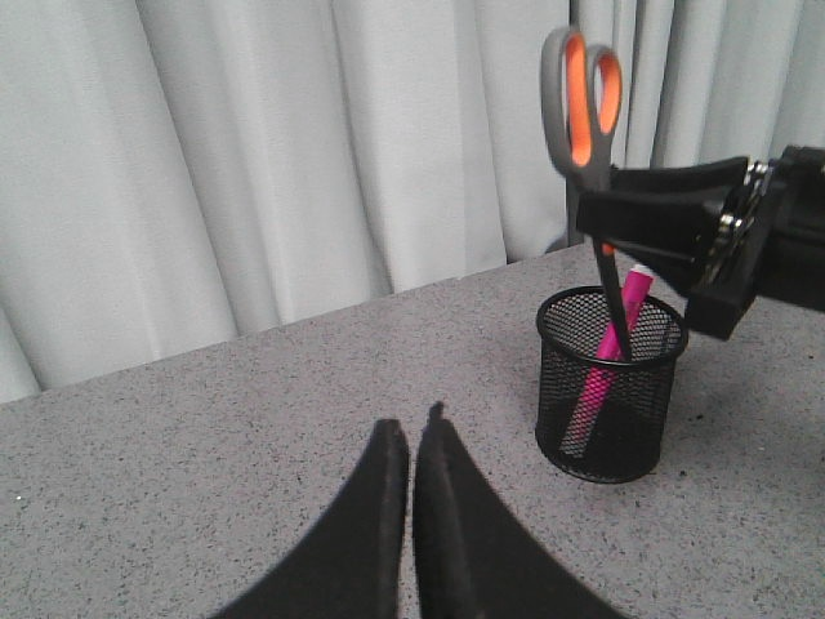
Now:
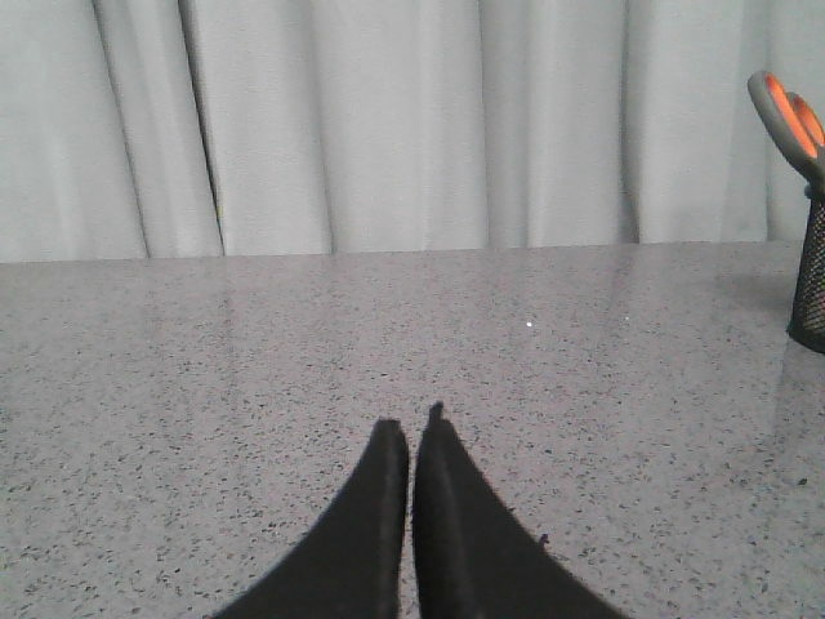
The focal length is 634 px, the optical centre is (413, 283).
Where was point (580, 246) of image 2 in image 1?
[336, 313]
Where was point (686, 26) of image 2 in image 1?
[405, 79]
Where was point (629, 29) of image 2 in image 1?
[346, 79]
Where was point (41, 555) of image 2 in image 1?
out of view
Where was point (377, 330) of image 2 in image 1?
[111, 570]
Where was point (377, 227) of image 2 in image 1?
[91, 343]
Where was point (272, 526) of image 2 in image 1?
out of view
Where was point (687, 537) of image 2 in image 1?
out of view
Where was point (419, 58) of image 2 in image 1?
[94, 159]
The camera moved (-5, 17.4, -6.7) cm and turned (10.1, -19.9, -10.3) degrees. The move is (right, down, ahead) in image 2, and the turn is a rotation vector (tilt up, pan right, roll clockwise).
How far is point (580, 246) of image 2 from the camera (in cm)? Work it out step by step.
Same point in image 1: (336, 313)
Lens distortion: small
With the camera's turn undone = (336, 313) rotated by (-10.1, 19.9, 10.3) degrees = (544, 435)
Parallax in y = 435 - 246 = 189 px
Pixels from centre = 435 - 283 = 152 px
Depth = (focal length * move down - pixels from centre * move ahead) / parallax = (634 * 17.4 - 152 * (-6.7)) / 189 = (11031.6 - (-1018.4)) / 189 = 12050 / 189 = 63.8 cm
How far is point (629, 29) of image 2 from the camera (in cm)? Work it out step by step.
Same point in image 1: (346, 79)
Lens distortion: small
With the camera's turn undone = (346, 79) rotated by (-10.1, 19.9, 10.3) degrees = (595, 204)
Parallax in y = 204 - 29 = 175 px
Pixels from centre = 204 - 283 = -79 px
Depth = (focal length * move down - pixels from centre * move ahead) / parallax = (634 * 17.4 - (-79) * (-6.7)) / 175 = (11031.6 - 529.3) / 175 = 10502.3 / 175 = 60.0 cm
